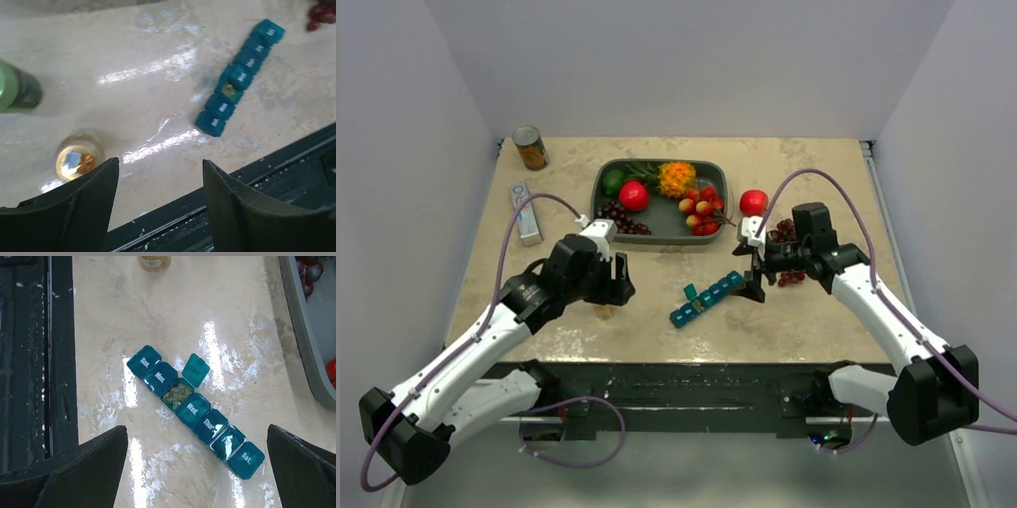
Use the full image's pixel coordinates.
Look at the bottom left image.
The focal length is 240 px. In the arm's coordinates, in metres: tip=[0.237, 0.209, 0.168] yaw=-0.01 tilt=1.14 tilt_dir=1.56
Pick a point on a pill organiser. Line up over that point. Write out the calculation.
Pill organiser: pixel (194, 411)
Going straight down, the gripper lands at: (195, 447)
Error right in the picture ≈ -0.002 m
Error up in the picture ≈ 0.041 m
Picture right, in the arm's axes = (cos(yaw), sin(yaw)) = (cos(-0.01), sin(-0.01)) = (1.000, -0.010)
Picture up, in the arm's axes = (-sin(yaw), cos(yaw)) = (0.010, 1.000)
Move = error right × picture right + error up × picture up = -0.002 × (1.000, -0.010) + 0.041 × (0.010, 1.000) = (-0.002, 0.041) m
Target = tip + move = (0.237, 0.209) + (-0.002, 0.041) = (0.235, 0.250) m
Length of the move = √((-0.002)² + 0.041²) = 0.041 m
Lined up already (within 0.02 m)? 0.041 ≥ 0.02, so no
